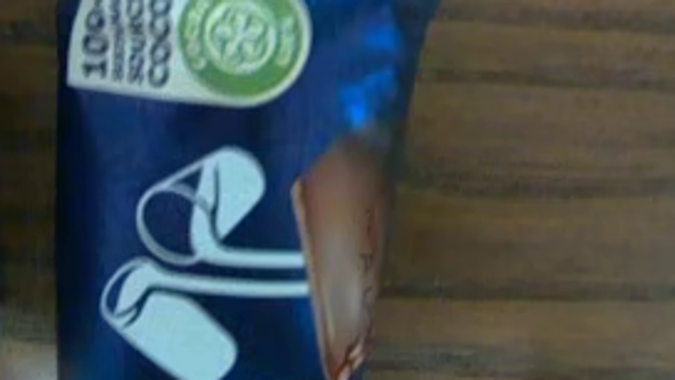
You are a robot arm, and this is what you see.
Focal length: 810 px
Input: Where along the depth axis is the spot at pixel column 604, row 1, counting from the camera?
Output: 85mm
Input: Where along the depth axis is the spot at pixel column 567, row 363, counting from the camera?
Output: 95mm
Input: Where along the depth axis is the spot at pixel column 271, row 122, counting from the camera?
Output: 65mm
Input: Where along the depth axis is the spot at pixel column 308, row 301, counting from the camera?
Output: 69mm
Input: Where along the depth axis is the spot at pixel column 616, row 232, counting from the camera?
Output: 91mm
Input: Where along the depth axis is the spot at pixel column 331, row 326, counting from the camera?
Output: 71mm
